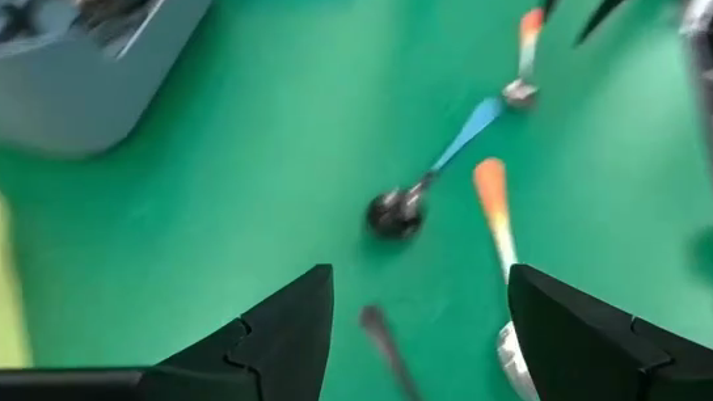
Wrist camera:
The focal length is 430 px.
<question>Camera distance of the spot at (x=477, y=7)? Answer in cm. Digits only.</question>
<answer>47.1</answer>
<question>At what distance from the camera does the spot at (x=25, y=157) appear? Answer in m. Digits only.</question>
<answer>0.320</answer>
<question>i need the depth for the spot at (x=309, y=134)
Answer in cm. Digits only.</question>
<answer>35.9</answer>
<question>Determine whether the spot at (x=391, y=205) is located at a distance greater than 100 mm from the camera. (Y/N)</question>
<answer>Y</answer>
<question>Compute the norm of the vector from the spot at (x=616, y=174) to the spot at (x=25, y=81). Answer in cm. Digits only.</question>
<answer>44.0</answer>
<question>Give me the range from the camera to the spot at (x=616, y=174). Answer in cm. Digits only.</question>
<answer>37.5</answer>
